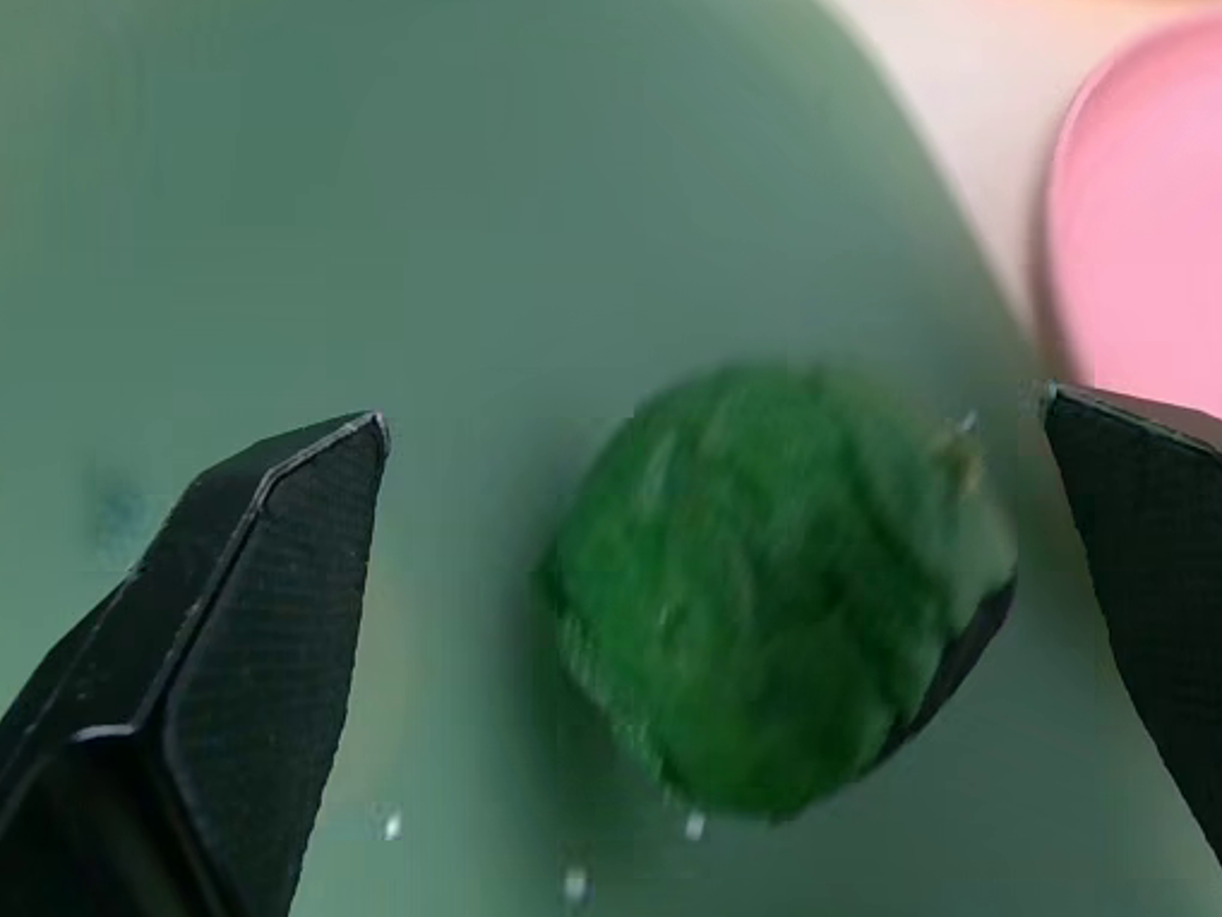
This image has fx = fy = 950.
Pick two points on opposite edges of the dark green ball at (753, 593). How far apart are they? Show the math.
Actual span ~ 5.5 cm
Edge pixels: (613, 734), (927, 420)
Apparent span = sqrt((927 - 613)**2 + (734 - 420)**2) = 444 px
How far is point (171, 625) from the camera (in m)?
0.06
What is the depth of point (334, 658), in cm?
8.3
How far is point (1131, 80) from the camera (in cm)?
22.9
